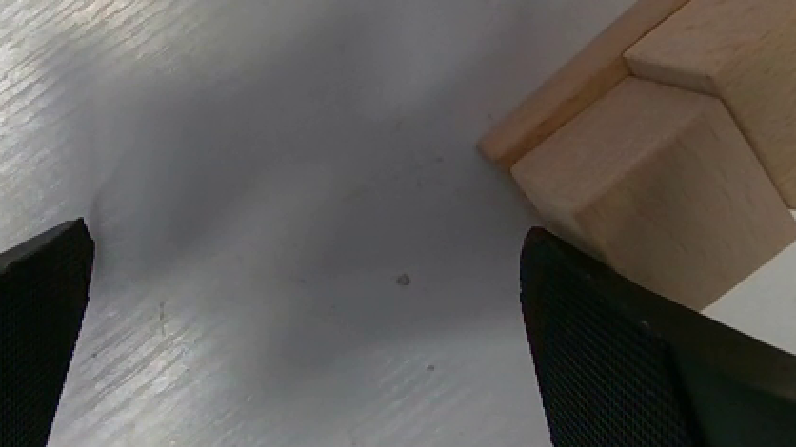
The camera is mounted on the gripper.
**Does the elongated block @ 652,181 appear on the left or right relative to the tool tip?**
Right.

